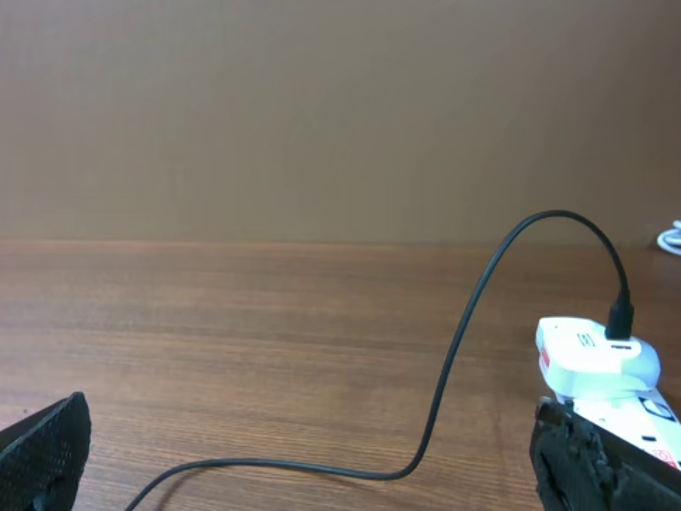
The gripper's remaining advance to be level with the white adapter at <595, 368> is 17 cm.
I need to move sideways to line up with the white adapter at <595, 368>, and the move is 19 cm right.
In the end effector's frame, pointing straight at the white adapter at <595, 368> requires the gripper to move down.
